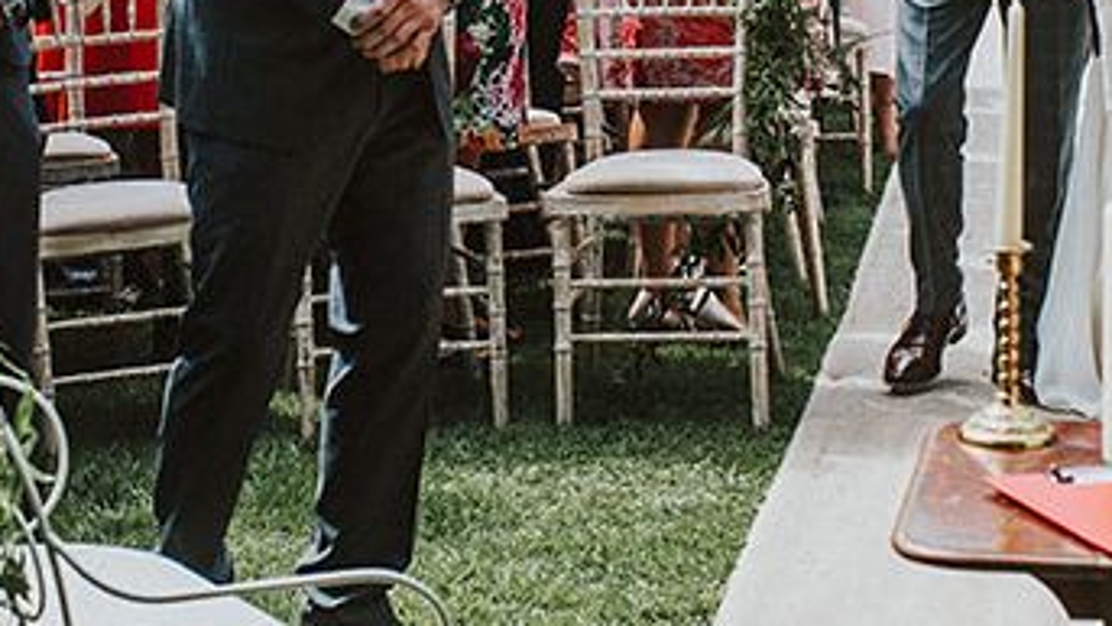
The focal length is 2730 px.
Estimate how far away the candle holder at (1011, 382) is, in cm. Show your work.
Edge pixels: (1000, 249), (1032, 451)
Actual span ≈ 25.6 cm
Apparent span = √((1032 − 1000)² + (451 − 249)²) = 205 px
Distance = focal length × actual span ÷ apparent span = 2730 × 25.6 ÷ 205 = 340.9 cm
